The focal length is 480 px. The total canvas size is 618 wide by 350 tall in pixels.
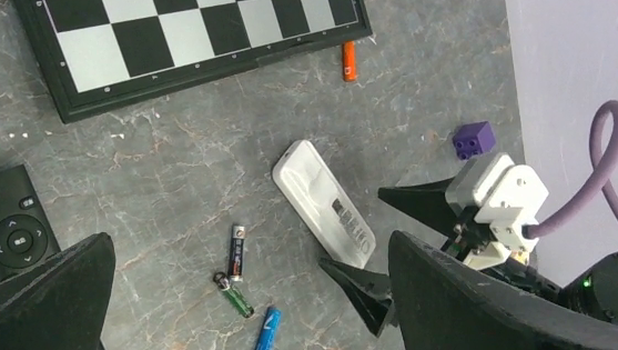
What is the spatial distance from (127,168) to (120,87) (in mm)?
54

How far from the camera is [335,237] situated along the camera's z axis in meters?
0.424

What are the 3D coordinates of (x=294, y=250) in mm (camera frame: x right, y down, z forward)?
(-13, 65, 411)

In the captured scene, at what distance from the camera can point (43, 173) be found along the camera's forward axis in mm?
271

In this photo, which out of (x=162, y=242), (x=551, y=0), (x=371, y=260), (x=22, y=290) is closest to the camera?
(x=22, y=290)

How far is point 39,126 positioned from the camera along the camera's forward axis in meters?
0.272

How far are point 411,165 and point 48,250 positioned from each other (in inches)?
15.45

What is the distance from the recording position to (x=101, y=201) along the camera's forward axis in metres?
0.295

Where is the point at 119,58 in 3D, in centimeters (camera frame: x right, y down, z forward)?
(-11.9, -7.3, 29.0)

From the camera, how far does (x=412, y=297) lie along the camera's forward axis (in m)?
0.130

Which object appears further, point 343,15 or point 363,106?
point 363,106

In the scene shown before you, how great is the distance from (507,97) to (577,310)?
1.667 ft

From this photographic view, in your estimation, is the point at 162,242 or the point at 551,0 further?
the point at 551,0

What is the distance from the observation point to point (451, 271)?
0.367 feet

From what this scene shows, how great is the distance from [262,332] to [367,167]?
0.201m

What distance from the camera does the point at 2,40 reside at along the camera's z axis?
0.856ft

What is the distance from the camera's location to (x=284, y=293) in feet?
1.314

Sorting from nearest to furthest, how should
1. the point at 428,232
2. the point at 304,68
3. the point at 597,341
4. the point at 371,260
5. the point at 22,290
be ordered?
1. the point at 597,341
2. the point at 22,290
3. the point at 304,68
4. the point at 371,260
5. the point at 428,232

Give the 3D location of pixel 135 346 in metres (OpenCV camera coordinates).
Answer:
(-0.115, 0.113, 0.304)

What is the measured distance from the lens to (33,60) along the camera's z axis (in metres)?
0.272

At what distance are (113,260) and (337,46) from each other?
1.224 feet

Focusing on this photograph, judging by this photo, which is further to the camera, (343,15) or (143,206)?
(343,15)

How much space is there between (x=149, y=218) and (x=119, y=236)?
0.025 meters
